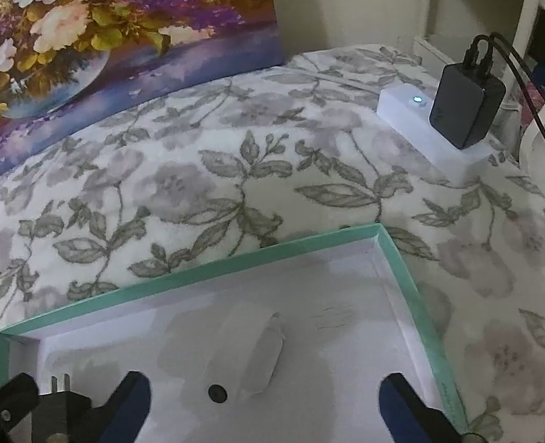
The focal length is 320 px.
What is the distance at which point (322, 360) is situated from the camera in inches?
6.66

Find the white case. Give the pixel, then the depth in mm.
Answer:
[251, 354], 135 mm

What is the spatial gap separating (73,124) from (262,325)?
37.1 centimetres

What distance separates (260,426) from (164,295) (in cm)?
9.9

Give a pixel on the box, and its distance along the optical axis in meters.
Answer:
(407, 278), 0.170 meters

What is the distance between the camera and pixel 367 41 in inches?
17.97

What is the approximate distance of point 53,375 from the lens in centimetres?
17.1

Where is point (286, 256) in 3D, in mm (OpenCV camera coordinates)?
(8, 21, 192)

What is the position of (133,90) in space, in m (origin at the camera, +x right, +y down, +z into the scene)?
(-0.167, -0.171, 0.348)

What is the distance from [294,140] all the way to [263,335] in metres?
0.19

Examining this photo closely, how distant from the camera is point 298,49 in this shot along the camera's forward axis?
1.477ft

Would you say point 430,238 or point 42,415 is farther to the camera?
point 430,238

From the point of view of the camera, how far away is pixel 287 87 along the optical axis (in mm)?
345

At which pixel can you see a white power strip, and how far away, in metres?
[423,128], 0.257 metres

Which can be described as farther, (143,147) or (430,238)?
(143,147)

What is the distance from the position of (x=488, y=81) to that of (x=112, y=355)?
0.34 metres

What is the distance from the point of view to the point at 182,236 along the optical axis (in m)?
0.23

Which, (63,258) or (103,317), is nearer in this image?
(103,317)

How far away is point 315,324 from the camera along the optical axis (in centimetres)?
18.2

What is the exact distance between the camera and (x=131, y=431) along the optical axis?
0.243ft

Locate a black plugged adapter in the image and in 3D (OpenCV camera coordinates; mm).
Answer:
[467,107], at (147, -95, 203)
